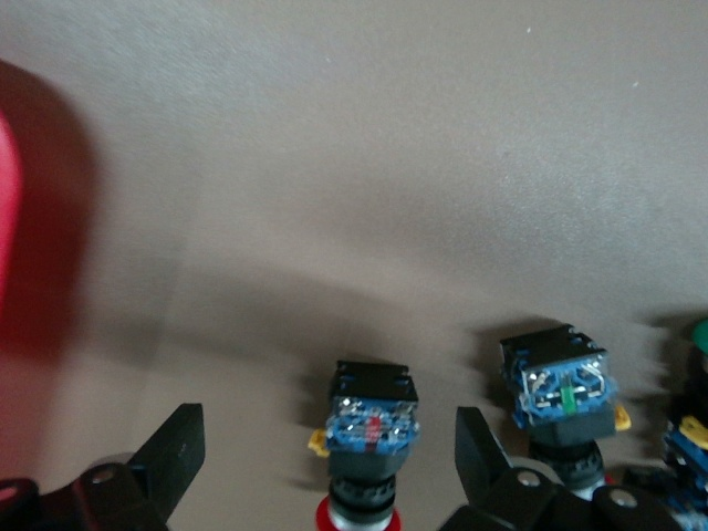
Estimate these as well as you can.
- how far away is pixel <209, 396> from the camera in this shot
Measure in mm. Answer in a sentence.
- Seen from the camera, pixel <209, 396> lies at a depth of 194 mm.
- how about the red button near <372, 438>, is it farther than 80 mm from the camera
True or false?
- True.
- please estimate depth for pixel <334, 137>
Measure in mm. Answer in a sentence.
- Judging by eye, pixel <334, 137> is 162 mm from the camera.
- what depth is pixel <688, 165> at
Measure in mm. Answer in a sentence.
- In camera coordinates, pixel <688, 165> has a depth of 167 mm.
